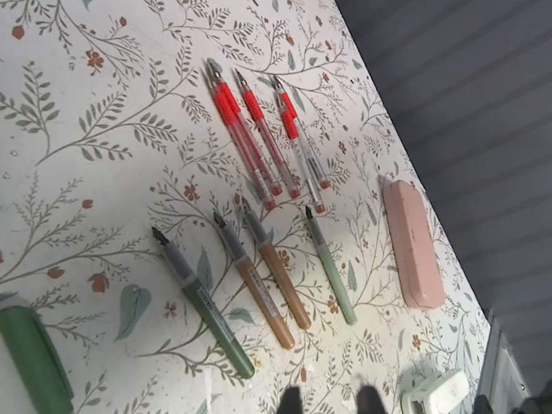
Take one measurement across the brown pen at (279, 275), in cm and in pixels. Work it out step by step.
Actual span: about 12.3 cm
Edge pixels: (240, 199), (308, 329)
Span in pixels = sqrt((308 - 240)^2 + (329 - 199)^2) = 147 px
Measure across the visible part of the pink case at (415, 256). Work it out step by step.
Actual span: about 16.5 cm
Edge pixels: (398, 181), (427, 308)
Span in pixels = sqrt((427 - 398)^2 + (308 - 181)^2) = 130 px
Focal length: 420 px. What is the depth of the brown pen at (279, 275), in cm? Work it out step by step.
Distance from the camera = focal length * actual span / span in pixels = 420 * 12.3 / 147 = 35.1 cm
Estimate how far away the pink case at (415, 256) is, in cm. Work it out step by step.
Distance from the camera = focal length * actual span / span in pixels = 420 * 16.5 / 130 = 53.3 cm
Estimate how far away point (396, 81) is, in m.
0.784
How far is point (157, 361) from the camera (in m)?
0.260
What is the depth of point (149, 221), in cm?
29.1
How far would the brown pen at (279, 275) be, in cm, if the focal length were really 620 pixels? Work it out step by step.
Distance from the camera = focal length * actual span / span in pixels = 620 * 12.3 / 147 = 51.9 cm
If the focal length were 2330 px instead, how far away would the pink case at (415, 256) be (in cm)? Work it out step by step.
Distance from the camera = focal length * actual span / span in pixels = 2330 * 16.5 / 130 = 295.7 cm
